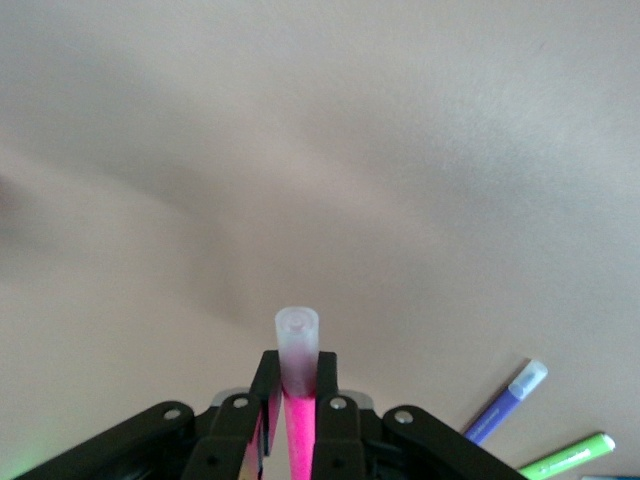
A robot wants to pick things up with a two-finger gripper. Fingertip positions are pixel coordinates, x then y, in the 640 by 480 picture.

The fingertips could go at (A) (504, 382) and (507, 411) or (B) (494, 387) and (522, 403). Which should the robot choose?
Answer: B

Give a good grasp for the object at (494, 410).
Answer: [[478, 392], [525, 409]]

